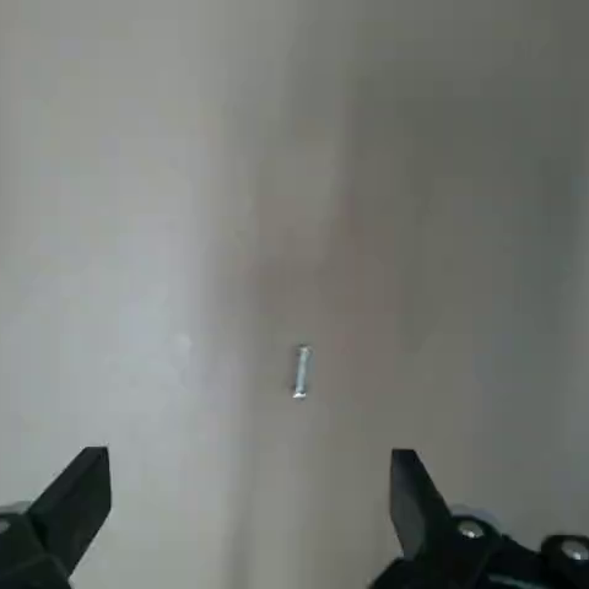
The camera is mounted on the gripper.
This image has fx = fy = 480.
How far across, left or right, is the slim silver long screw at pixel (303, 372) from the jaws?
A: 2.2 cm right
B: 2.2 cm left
A

